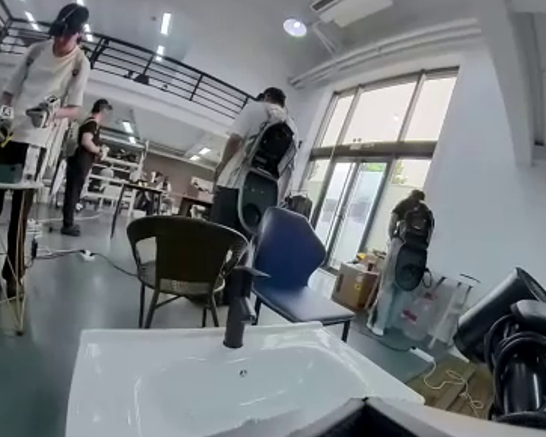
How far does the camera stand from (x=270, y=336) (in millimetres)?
530

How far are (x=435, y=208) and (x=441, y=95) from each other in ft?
7.69

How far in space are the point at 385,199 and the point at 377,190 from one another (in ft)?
0.79

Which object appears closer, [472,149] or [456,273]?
[456,273]

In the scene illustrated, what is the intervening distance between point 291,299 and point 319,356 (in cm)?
54.1

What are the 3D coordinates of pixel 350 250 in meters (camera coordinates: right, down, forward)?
(1.386, 0.563, 3.975)

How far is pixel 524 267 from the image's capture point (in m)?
1.36

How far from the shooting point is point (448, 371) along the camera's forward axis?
1.25 meters

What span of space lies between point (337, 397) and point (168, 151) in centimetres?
715.0

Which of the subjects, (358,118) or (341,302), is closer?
(341,302)

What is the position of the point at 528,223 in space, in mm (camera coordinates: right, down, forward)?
(2593, -144, 1442)

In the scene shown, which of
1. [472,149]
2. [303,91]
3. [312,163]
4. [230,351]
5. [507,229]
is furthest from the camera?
[303,91]

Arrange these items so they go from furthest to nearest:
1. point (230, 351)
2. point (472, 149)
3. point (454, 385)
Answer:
1. point (472, 149)
2. point (454, 385)
3. point (230, 351)

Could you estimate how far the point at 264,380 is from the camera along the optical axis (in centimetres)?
37.3

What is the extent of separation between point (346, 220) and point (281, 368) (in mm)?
4130

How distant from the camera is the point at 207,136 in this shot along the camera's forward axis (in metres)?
6.34

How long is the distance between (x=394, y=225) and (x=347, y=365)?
67.73 inches

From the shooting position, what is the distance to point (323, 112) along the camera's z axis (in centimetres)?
581.8

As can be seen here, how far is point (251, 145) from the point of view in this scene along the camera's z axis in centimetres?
155.0

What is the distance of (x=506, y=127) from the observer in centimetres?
190.5

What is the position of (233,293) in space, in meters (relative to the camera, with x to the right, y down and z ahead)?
(-0.087, 0.148, 0.469)

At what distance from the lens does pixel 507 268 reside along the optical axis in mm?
1510

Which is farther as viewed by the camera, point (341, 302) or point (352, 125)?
point (352, 125)
